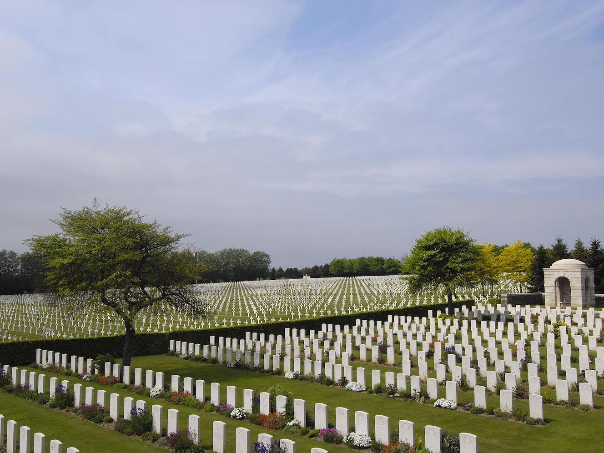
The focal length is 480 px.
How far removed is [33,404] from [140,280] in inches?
202

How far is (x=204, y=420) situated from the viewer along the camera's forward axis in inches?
452

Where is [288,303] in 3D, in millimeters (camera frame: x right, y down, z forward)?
(-1321, 7420, 46611)

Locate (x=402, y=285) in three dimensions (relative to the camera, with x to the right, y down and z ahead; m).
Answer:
(13.30, 7.85, 63.61)

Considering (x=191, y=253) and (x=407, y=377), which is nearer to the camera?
(x=407, y=377)

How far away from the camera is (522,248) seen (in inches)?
1994

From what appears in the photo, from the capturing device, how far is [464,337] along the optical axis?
19.5 meters

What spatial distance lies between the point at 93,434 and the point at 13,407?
3867mm

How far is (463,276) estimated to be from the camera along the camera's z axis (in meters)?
33.3

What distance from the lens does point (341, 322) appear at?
29.7m

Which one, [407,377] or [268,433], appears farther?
[407,377]

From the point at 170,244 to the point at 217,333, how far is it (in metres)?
7.41

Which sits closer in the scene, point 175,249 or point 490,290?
point 175,249

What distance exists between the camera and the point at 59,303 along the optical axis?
1775 cm

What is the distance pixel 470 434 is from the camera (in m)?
8.00

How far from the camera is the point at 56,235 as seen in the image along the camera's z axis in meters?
17.9

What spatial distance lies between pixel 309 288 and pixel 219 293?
12.5 meters

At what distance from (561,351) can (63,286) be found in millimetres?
18814

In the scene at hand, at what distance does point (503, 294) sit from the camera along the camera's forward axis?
3828 centimetres

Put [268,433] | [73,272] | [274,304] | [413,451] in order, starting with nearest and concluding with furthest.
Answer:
[413,451] < [268,433] < [73,272] < [274,304]

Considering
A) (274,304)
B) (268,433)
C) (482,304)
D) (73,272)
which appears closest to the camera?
(268,433)

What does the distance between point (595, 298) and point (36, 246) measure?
38.5 meters

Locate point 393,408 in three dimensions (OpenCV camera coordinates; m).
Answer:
(2.30, 4.58, 12.16)
